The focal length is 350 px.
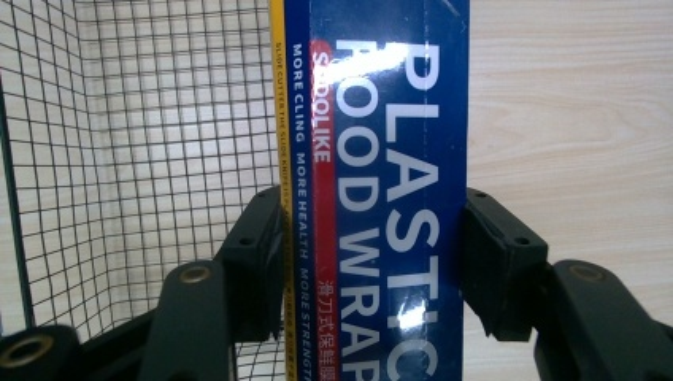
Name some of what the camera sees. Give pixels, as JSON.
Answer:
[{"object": "plastic-wrap box", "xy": [381, 159]}]

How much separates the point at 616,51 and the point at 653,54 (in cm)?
3.1

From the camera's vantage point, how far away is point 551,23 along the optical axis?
0.269m

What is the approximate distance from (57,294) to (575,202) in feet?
1.320

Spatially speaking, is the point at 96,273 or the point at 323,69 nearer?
the point at 323,69

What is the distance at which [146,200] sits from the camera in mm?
258

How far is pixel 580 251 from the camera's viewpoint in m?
0.282

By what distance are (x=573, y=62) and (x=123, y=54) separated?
1.133ft

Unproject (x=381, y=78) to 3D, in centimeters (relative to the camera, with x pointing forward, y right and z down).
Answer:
(7.8, 1.0, -2.5)

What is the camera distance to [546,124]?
27.4 centimetres

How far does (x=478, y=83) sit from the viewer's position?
0.880 ft

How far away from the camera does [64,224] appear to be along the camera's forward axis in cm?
25.4

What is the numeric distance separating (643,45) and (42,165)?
1.527ft

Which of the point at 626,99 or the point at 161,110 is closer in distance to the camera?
the point at 161,110

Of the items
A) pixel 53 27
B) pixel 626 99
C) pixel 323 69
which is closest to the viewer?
pixel 323 69

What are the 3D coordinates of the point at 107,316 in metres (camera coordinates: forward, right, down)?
(0.262, -0.176, 0.096)

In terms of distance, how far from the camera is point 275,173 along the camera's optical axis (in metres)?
0.265

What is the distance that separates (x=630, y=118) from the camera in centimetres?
27.8
